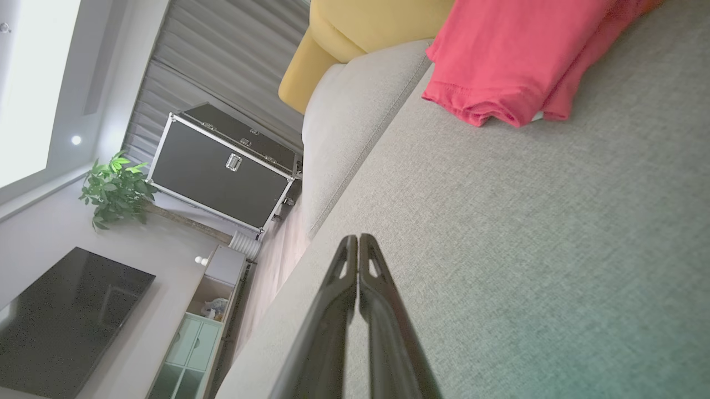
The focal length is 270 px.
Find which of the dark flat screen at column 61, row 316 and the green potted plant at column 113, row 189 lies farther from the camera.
green potted plant
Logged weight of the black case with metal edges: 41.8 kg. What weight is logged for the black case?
41.8 kg
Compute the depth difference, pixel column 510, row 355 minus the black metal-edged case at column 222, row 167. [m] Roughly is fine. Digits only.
-2.4
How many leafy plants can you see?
One.
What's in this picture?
A tilted view of a living room from just above a grey sofa, with a folded cloth on the seat, gripper tips in front, and a plant, a case and a TV in the background.
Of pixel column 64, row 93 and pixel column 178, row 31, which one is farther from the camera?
pixel column 178, row 31
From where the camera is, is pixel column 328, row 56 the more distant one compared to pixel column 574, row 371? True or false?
True
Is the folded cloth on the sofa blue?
No, it's pinkish red.
